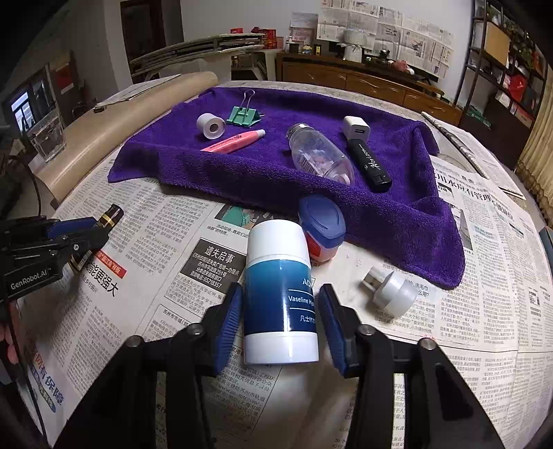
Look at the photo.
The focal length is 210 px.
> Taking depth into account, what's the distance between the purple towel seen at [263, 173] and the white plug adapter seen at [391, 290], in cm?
11 centimetres
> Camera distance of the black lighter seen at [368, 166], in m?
0.18 metres
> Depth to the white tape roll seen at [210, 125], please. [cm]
22 centimetres
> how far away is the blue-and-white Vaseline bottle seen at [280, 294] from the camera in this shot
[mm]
96 millimetres
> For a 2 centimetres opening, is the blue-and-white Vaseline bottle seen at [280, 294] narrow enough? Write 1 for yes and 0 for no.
0
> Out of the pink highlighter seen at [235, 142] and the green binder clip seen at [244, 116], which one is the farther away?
the green binder clip
